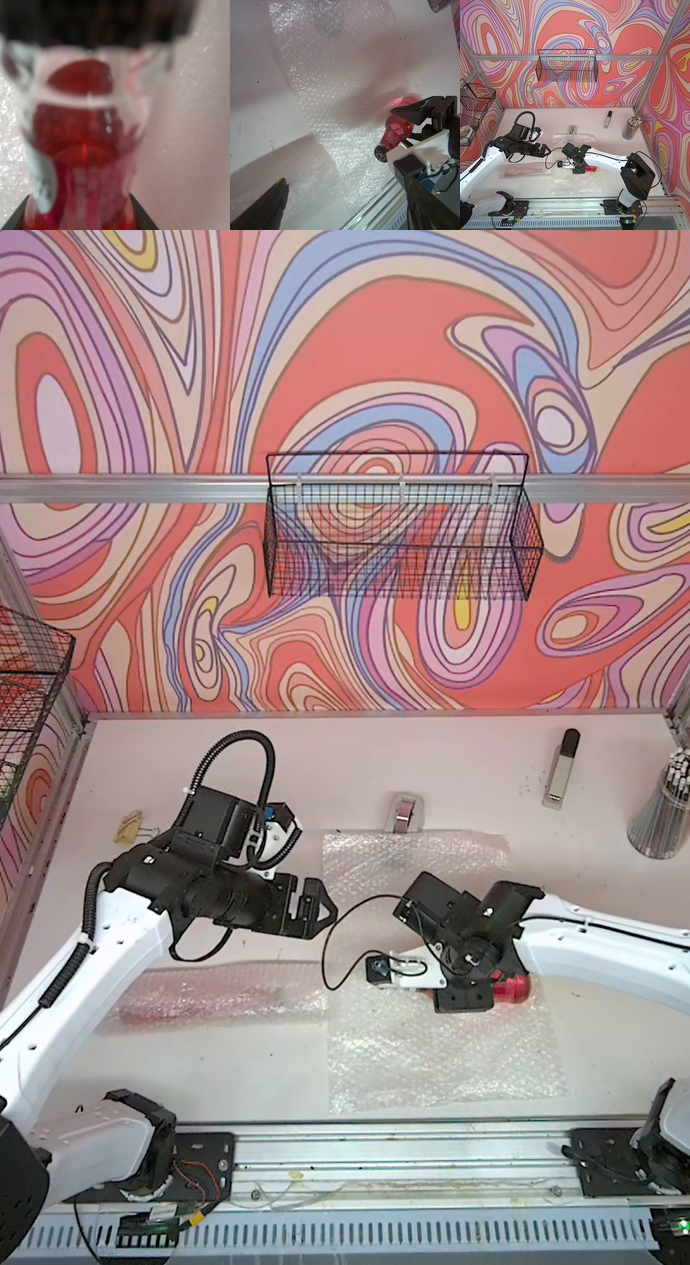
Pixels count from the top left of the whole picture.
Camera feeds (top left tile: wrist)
In this image, the depth of the spot at (45, 196) is roughly 9.6 cm.
The spot at (45, 196) and the spot at (52, 197) are 2.0 cm apart.
Seen from the camera, the spot at (119, 194) lies at a depth of 8.8 cm.
